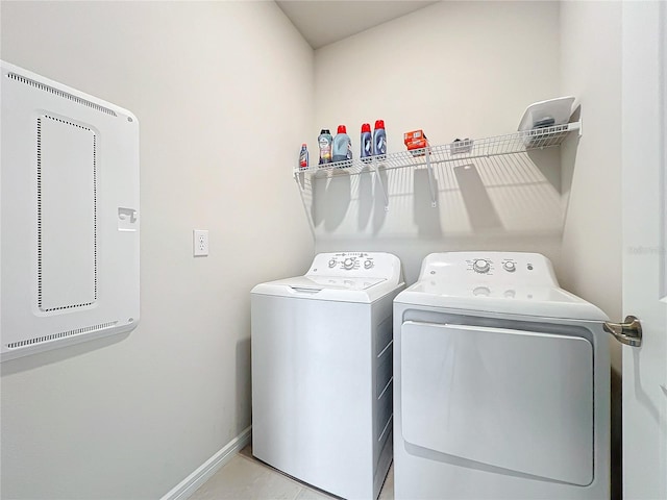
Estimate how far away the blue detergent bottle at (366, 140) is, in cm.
178.0
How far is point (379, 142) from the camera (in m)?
1.749
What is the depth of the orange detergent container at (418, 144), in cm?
161.7
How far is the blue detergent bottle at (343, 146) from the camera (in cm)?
183.1
